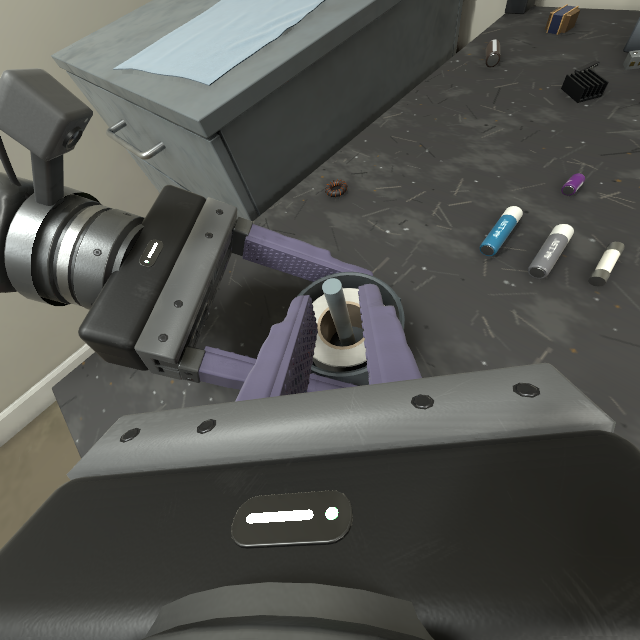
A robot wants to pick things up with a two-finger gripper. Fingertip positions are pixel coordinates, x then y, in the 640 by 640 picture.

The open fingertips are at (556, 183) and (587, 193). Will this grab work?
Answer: Yes

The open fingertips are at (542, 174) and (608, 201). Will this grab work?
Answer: Yes

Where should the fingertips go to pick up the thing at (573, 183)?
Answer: [[552, 181], [593, 194]]

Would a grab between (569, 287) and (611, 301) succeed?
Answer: No

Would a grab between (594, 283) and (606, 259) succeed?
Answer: No

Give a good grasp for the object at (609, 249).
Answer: [[579, 257], [630, 274]]

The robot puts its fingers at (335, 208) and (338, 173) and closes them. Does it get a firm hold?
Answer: Yes

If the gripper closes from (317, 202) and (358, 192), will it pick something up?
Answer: No

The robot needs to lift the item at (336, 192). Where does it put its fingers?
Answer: [[316, 195], [357, 185]]

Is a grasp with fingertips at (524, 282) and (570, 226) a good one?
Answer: Yes

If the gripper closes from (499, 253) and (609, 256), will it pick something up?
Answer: No

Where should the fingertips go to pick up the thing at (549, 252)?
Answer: [[524, 245], [574, 263]]

